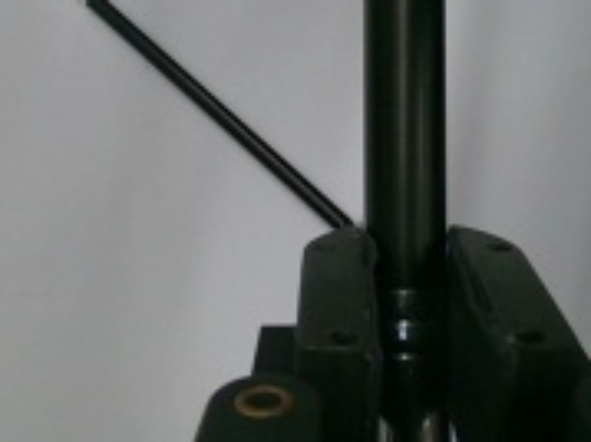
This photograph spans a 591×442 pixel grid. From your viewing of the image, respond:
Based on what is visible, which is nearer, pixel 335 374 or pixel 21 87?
pixel 335 374

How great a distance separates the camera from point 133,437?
20.1cm

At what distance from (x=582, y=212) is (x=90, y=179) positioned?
0.493 feet

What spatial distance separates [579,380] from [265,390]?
32mm

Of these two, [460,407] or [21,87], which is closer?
[460,407]

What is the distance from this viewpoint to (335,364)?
0.073 meters

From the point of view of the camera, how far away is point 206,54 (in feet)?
0.761

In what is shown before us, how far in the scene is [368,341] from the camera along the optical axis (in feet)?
0.243

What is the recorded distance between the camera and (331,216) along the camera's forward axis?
0.704ft

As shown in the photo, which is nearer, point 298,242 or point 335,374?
point 335,374

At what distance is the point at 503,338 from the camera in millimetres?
74

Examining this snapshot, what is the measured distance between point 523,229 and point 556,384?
0.149 metres

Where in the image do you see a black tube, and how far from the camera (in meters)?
[404, 34], 0.087 meters

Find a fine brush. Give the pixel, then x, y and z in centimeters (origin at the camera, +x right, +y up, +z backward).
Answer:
(186, 84), at (-3.4, 4.2, -22.6)

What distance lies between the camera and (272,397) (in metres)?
0.071

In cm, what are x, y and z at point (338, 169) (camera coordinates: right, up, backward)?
(1.3, 1.6, -22.0)

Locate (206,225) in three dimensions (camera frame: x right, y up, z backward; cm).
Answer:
(-2.6, -0.2, -21.7)

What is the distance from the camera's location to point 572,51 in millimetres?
229
